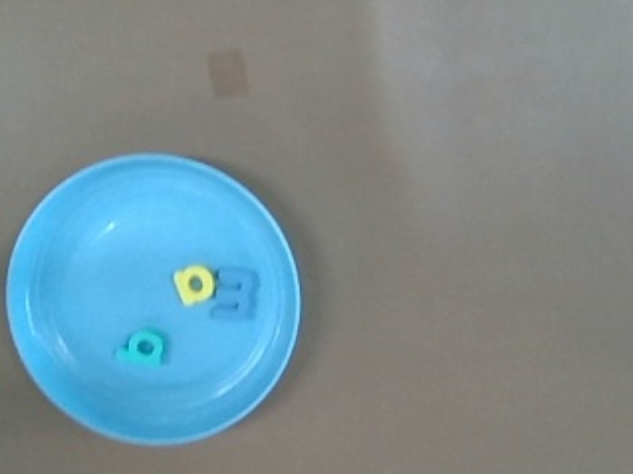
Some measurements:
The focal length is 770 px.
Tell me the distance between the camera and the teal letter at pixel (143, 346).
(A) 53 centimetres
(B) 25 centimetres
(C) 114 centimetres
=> A
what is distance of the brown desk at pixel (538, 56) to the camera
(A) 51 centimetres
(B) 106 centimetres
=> A
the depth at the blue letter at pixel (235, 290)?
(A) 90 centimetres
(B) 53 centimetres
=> B
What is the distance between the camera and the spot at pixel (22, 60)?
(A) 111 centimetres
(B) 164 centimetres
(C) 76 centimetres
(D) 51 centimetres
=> D
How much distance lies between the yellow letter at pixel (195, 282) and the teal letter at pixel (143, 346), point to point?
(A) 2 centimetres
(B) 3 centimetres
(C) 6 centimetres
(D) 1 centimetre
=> C
